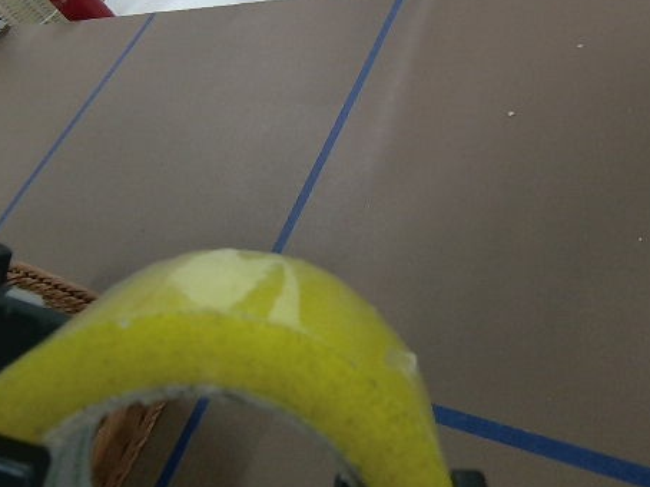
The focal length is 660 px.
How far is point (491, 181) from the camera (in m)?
0.487
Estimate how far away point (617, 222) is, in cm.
42.2
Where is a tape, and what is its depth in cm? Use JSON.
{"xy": [267, 328], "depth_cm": 12.1}
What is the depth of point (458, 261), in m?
0.456
